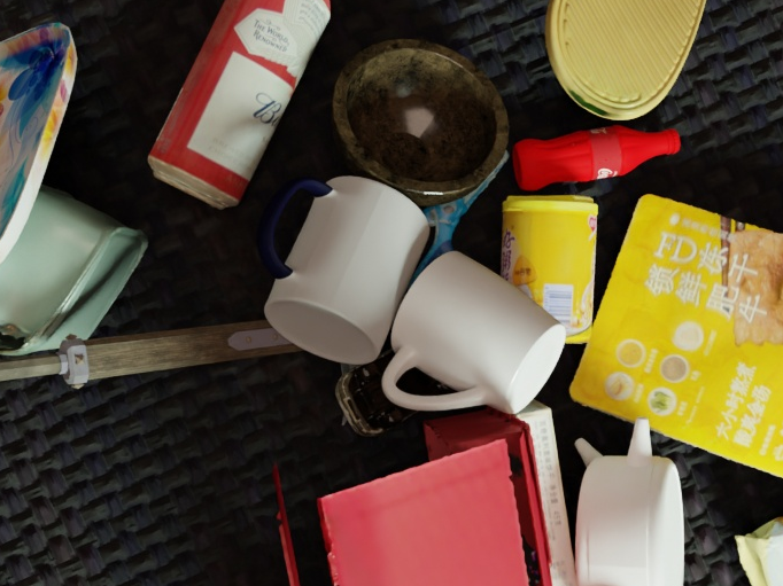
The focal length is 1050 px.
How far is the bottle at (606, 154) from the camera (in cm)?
75.7
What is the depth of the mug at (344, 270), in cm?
68.0
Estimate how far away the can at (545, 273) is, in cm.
74.3
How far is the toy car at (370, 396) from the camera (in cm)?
73.3
